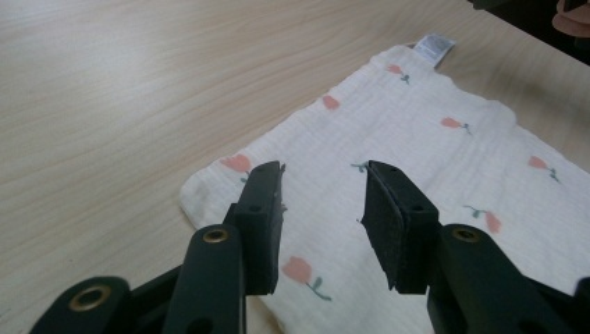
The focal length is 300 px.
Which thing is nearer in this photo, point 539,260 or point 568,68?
point 539,260

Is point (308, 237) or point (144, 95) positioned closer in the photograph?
point (308, 237)

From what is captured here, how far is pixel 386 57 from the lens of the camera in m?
0.305

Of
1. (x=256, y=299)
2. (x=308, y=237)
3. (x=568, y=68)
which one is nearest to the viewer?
(x=256, y=299)

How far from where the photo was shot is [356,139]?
0.737 feet

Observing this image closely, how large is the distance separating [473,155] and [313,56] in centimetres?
16.2

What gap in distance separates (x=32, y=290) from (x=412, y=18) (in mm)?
432

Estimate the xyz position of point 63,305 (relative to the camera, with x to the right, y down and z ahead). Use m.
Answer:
(-0.041, 0.025, 0.053)

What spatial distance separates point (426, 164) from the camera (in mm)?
224

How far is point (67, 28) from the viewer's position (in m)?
0.230

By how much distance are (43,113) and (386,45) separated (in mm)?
304

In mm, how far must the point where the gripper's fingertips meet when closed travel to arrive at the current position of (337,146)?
108

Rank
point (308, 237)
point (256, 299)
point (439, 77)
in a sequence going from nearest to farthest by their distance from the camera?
point (256, 299) → point (308, 237) → point (439, 77)

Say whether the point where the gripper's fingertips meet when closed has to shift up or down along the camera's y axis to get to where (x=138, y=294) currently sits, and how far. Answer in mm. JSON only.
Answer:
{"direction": "down", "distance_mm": 20}

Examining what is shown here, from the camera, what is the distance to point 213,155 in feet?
0.622

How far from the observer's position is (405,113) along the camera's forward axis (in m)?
0.257

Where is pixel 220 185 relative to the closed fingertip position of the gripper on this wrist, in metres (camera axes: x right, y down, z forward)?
(-0.054, 0.005, 0.065)

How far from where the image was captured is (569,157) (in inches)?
10.64

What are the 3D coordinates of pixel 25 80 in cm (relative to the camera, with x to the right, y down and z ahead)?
(-17.3, -5.6, 19.3)

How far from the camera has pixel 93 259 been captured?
140 millimetres

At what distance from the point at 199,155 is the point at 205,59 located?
0.326ft

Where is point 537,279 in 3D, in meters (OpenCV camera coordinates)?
(0.151, 0.070, 0.185)

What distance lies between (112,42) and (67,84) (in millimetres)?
54

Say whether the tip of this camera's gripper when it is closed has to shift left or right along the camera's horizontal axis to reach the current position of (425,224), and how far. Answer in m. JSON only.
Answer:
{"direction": "right", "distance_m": 0.021}

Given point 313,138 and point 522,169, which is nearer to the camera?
point 313,138

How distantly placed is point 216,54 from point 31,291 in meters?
0.197

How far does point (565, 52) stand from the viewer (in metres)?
0.445
